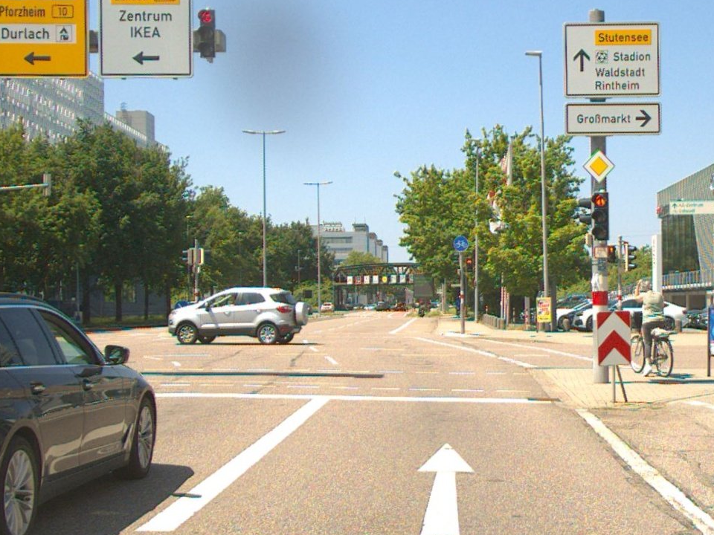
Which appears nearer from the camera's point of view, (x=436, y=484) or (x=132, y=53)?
(x=436, y=484)

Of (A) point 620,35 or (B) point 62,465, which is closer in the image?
(B) point 62,465

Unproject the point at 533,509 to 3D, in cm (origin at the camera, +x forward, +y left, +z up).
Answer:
(874, -130, -170)

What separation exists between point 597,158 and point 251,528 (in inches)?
558

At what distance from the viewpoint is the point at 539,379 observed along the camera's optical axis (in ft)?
71.6

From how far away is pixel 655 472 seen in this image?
10604mm

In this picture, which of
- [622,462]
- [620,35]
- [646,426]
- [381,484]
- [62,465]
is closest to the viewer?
[62,465]

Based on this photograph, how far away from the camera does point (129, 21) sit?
21874mm

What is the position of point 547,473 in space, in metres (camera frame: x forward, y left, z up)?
(10.52, -1.68, -1.75)

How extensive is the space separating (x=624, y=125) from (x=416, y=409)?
7352mm

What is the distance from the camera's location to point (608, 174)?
68.3 ft

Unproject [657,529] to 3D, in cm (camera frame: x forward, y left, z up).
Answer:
(792, -202, -169)

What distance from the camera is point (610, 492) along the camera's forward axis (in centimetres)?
949

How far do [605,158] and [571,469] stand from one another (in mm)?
11026

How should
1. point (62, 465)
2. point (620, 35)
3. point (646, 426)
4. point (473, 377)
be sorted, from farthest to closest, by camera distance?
1. point (473, 377)
2. point (620, 35)
3. point (646, 426)
4. point (62, 465)

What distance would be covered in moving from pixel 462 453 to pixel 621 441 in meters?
2.03

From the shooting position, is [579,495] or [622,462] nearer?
[579,495]

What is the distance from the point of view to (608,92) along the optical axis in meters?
20.9

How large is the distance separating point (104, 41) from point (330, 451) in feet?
39.6

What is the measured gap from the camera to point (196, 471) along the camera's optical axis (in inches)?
415

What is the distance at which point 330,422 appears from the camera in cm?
1462

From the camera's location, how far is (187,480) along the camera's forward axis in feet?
33.3

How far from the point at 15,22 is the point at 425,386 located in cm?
951
